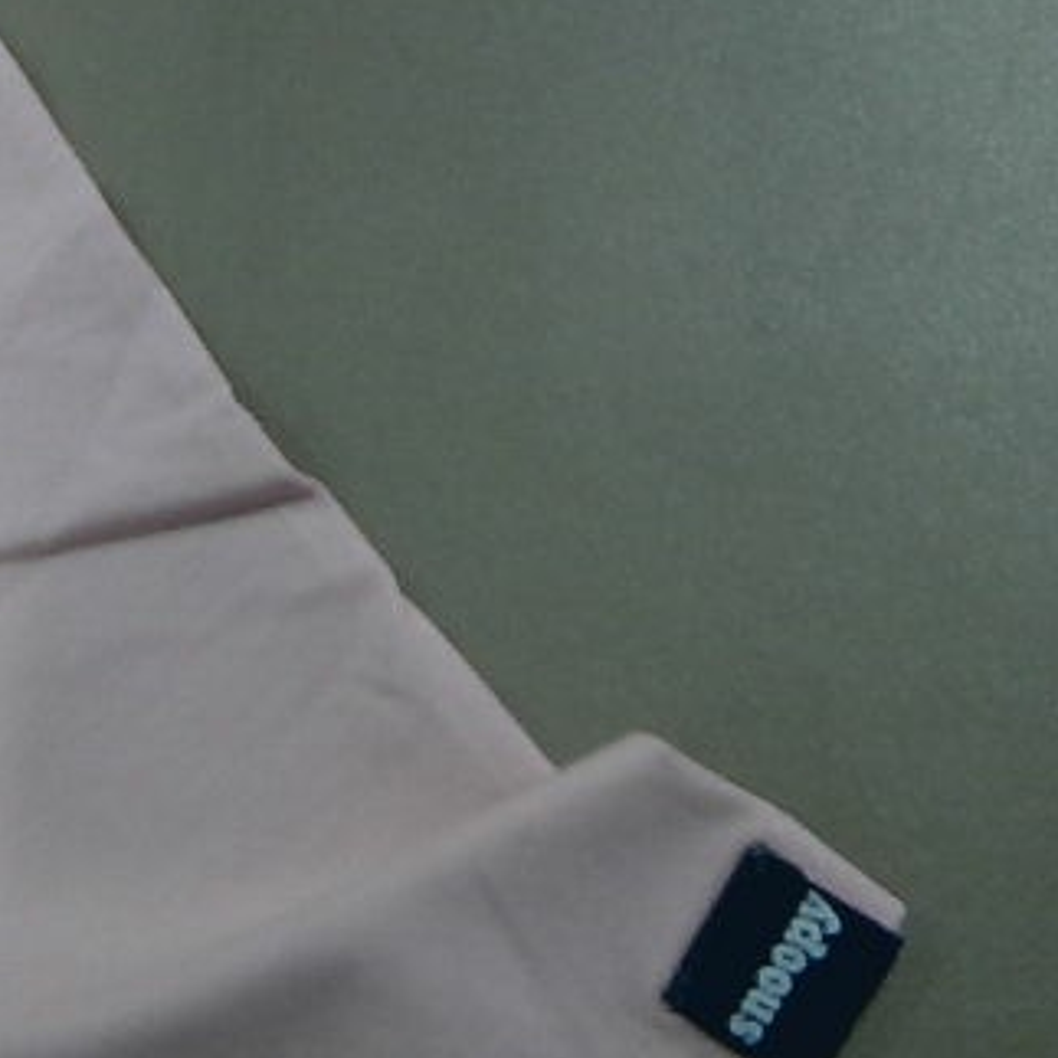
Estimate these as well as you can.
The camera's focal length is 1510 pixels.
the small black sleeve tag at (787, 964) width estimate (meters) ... 0.02
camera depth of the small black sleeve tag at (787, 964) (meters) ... 0.17
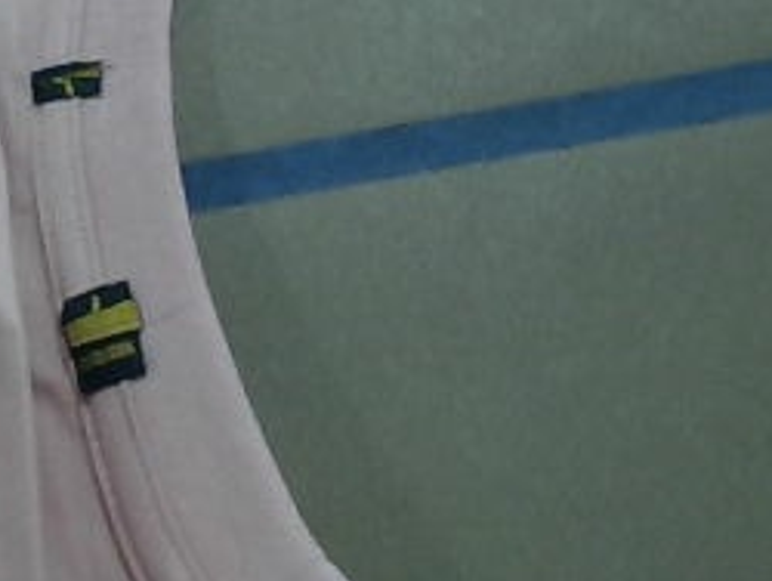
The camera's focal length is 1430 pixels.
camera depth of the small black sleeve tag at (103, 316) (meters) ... 0.23
